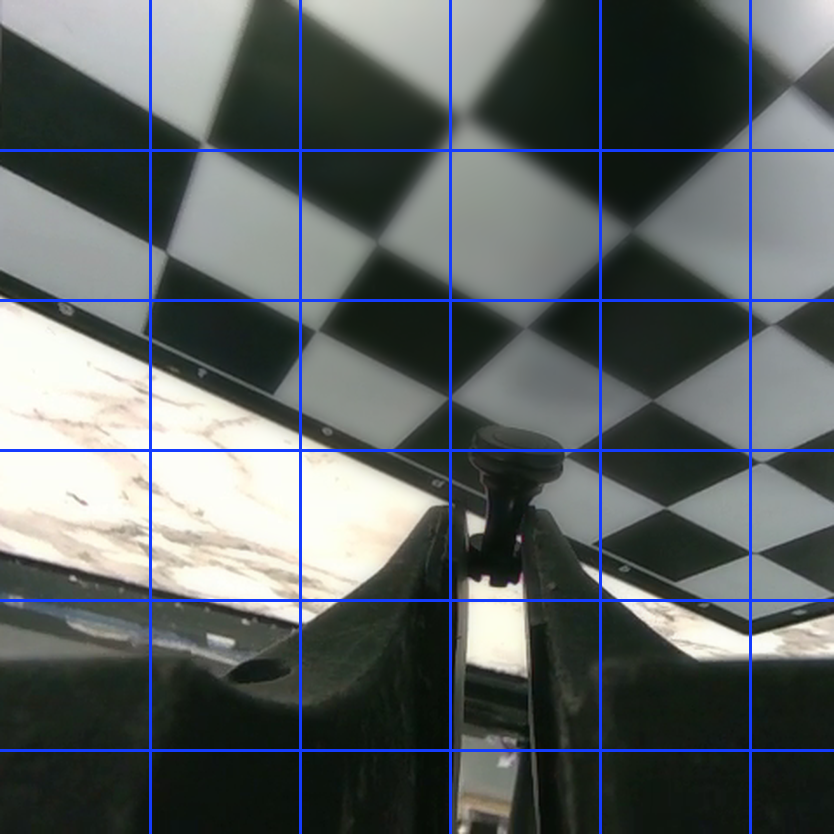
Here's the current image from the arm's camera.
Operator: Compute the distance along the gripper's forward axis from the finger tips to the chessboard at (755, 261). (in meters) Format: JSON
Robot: {"answer_m": 0.016}
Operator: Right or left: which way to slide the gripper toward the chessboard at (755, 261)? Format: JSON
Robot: {"answer": "right"}
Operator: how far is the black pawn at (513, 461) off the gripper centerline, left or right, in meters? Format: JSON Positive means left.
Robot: {"left_m": -0.004}
